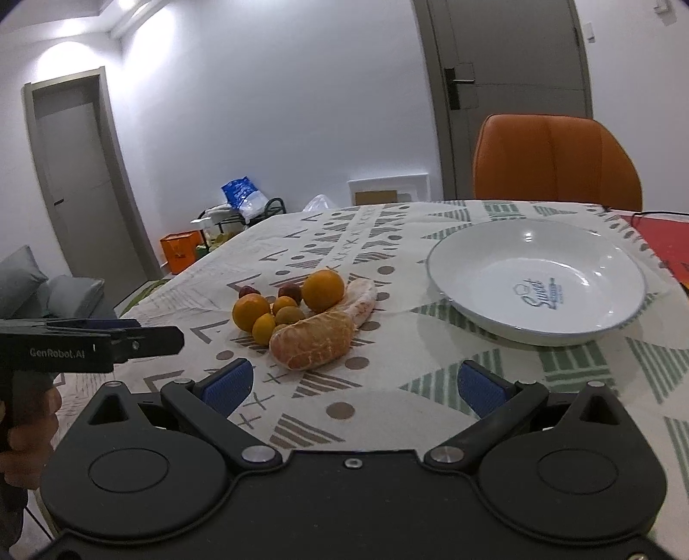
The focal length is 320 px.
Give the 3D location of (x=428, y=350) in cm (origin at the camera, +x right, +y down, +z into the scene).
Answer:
(5.6, 4.9, 23.4)

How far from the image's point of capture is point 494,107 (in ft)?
4.416

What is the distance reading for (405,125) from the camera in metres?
1.549

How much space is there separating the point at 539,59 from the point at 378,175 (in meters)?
1.140

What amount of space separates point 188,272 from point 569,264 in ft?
1.736

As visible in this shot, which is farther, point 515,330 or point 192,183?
point 192,183

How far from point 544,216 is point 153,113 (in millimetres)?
2710

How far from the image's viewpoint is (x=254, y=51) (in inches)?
59.75

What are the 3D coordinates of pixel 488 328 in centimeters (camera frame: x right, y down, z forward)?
(9.4, 3.0, 21.0)

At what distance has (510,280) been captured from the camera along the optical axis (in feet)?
0.943

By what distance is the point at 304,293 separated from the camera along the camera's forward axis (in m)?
0.302

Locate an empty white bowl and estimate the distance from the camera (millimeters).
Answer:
(619, 321), 161 millimeters

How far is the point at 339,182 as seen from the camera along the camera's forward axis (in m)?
1.831

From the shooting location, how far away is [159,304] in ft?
1.270

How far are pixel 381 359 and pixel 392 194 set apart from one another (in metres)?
1.600

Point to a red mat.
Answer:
[662,234]

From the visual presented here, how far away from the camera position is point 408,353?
23.6 centimetres

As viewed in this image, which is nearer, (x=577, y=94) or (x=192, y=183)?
(x=577, y=94)
